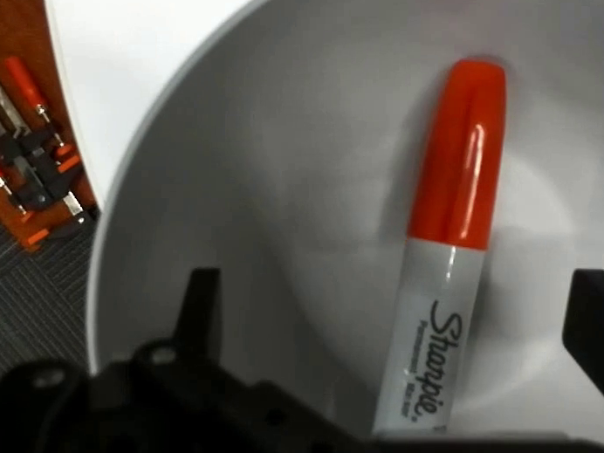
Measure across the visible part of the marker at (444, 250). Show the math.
Actual span ≈ 2.1 cm
Edges: (407, 243), (484, 258)
Span in the image = √((484 − 407)² + (258 − 243)²) = 78 px
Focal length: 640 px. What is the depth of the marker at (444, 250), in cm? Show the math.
Distance from the camera = focal length × actual span ÷ span in the image = 640 × 2.1 ÷ 78 = 17.2 cm
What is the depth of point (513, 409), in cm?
19.8
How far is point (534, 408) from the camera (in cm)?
19.5
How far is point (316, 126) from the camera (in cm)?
17.9
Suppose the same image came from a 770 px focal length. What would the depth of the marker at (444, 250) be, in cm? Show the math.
Distance from the camera = focal length × actual span ÷ span in the image = 770 × 2.1 ÷ 78 = 20.7 cm
